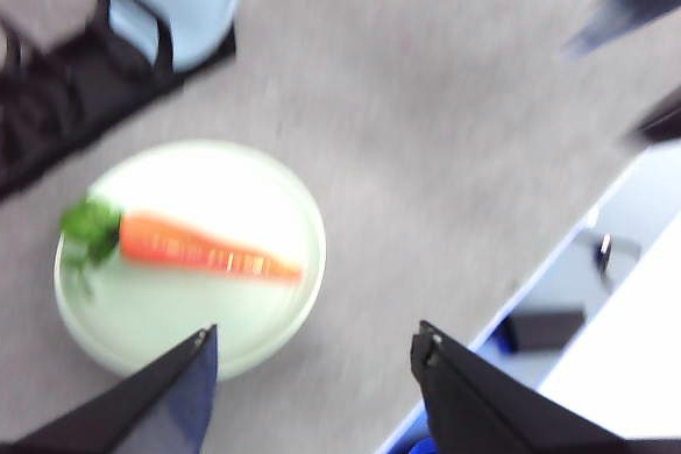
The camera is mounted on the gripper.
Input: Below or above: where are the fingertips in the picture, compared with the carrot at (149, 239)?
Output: below
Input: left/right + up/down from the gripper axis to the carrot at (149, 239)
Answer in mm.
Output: left by 124 millimeters, then down by 70 millimeters
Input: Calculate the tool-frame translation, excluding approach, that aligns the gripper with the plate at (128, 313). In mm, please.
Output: left by 142 millimeters, then down by 125 millimeters
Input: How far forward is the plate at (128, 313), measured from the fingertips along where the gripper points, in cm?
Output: 23.8 centimeters
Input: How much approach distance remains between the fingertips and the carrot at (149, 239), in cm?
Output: 25.1 centimeters
